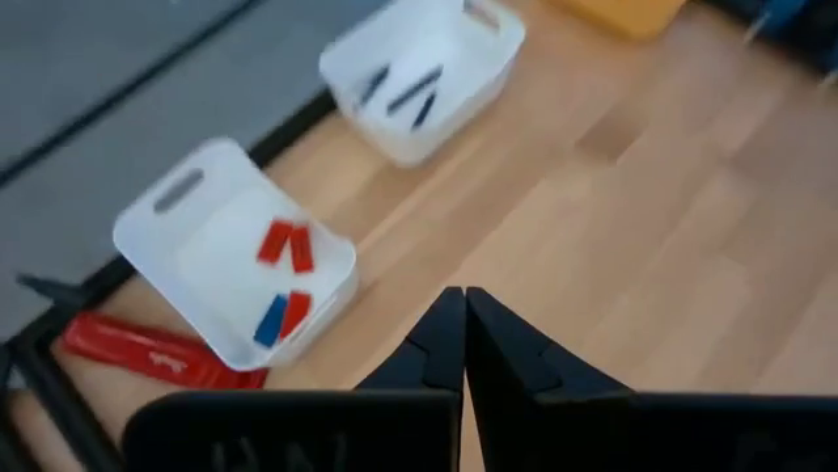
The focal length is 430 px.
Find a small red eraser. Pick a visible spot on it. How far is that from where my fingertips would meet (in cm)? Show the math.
Where the fingertips would meet: at (462, 314), depth ≈ 11.0 cm
Small red eraser: at (280, 228), depth ≈ 45.0 cm
Forward = object depth - fingertip depth = 45.0 - 11.0 = 34.0 cm
Right of the fingertips ≈ -16.1 cm
Down from the fingertips ≈ -3.1 cm
Distance = sqrt(forward^2 + right^2 + down^2) = sqrt(34.0^2 + (-16.1)^2 + (-3.1)^2) = 37.7 cm
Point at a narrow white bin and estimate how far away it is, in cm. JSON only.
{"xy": [423, 34], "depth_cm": 54.0}
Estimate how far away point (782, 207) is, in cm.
46.0
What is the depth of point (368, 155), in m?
0.49
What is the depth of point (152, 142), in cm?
149.7
